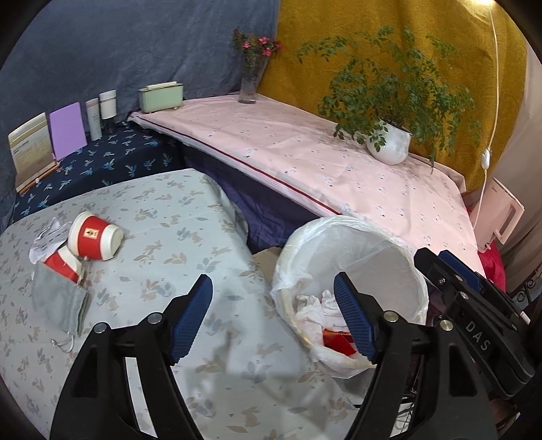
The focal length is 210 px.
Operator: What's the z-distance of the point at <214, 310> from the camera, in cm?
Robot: 22.5
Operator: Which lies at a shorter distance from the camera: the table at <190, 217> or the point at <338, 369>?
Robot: point at <338, 369>
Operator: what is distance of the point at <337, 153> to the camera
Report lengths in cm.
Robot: 58.5
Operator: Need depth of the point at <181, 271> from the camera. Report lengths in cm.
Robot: 25.7
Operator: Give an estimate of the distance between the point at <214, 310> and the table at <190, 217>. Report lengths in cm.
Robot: 17.3
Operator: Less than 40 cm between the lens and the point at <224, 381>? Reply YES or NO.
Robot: YES.
